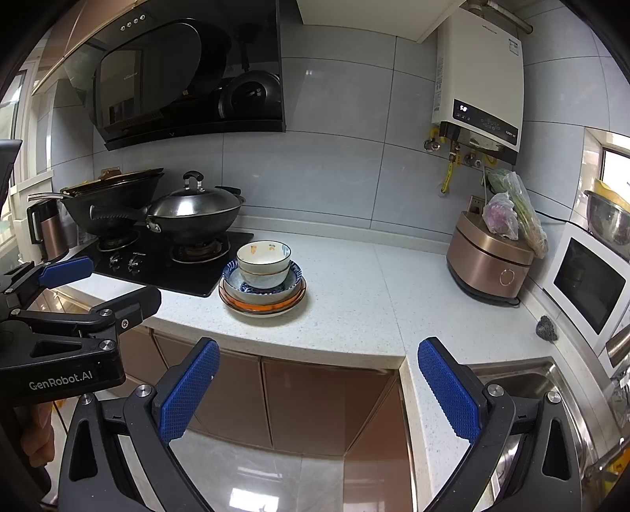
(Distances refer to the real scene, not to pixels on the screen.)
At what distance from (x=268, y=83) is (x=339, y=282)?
0.699 metres

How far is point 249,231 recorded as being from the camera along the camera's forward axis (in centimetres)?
94.3

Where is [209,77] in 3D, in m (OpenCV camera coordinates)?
(-0.321, -0.571, 0.509)

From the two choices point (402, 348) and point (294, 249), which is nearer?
point (402, 348)

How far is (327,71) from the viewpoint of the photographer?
2.197ft

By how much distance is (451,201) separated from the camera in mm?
864

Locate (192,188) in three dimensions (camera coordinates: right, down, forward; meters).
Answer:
(-0.384, -0.247, 0.653)

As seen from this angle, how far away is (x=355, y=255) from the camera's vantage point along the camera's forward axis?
840mm

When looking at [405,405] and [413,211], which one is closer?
[405,405]

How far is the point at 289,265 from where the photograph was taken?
541mm

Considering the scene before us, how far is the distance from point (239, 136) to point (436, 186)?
78.7 cm

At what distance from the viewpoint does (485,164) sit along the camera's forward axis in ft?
2.387

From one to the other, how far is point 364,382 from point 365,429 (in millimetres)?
269

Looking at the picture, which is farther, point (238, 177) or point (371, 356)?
point (238, 177)

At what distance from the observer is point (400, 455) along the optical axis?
0.353m

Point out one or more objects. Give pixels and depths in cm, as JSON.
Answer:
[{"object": "blue-patterned bowl", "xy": [293, 275], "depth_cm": 56.1}]

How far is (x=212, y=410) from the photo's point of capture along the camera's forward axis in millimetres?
698

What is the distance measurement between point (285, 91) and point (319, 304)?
75.1 centimetres
